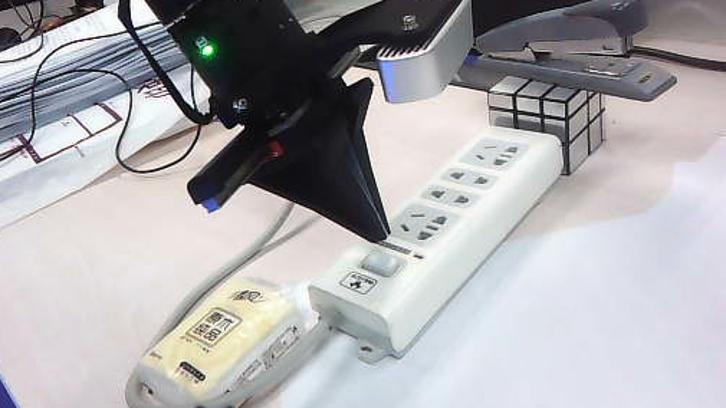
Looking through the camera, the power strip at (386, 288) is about 34.1 centimeters away.
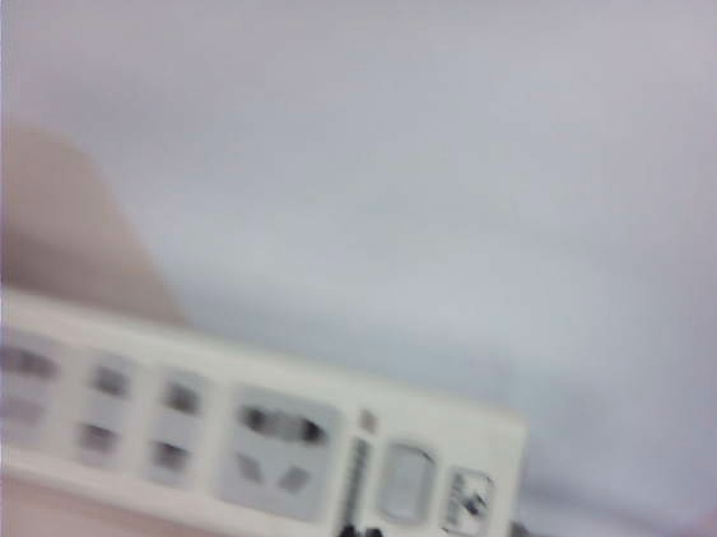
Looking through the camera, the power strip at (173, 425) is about 17.3 centimeters away.
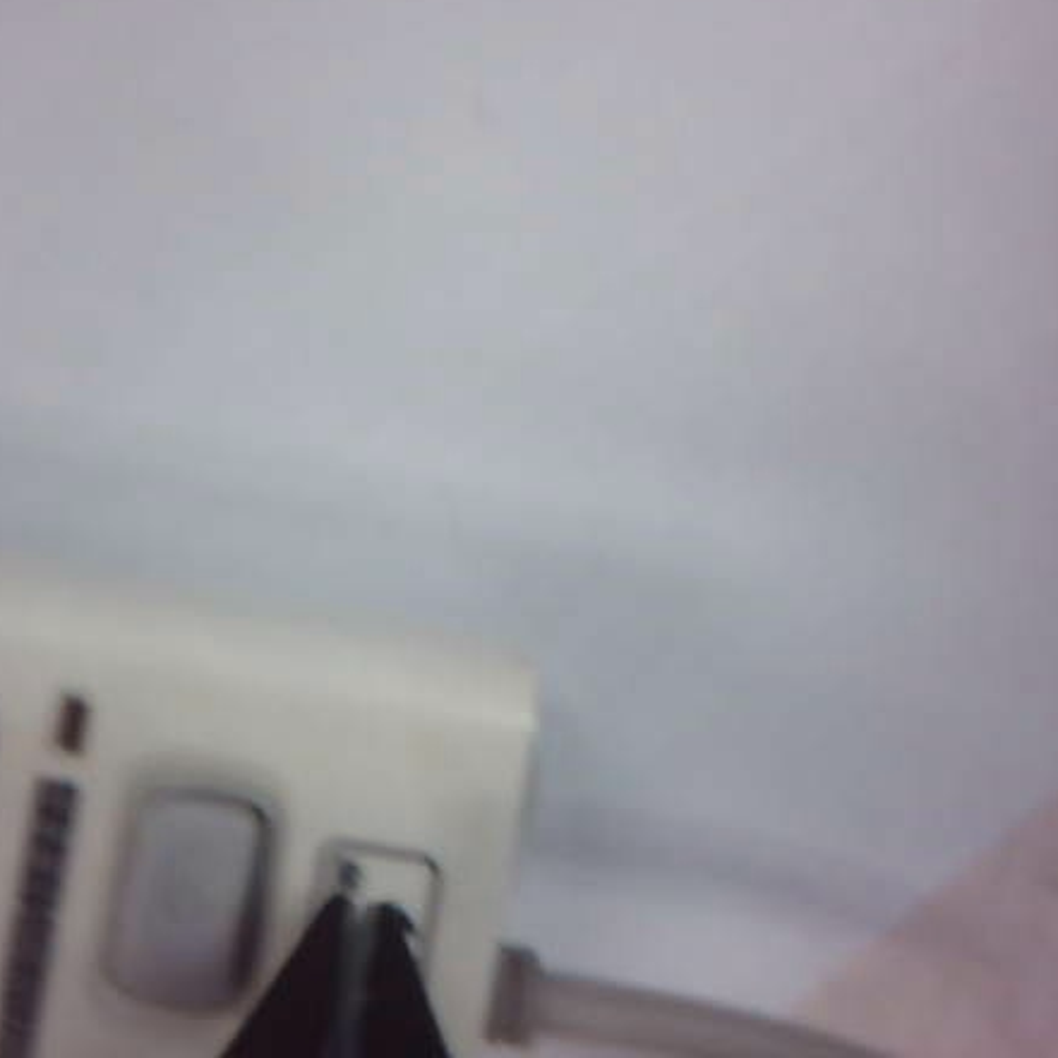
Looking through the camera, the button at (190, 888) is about 11.2 centimeters away.
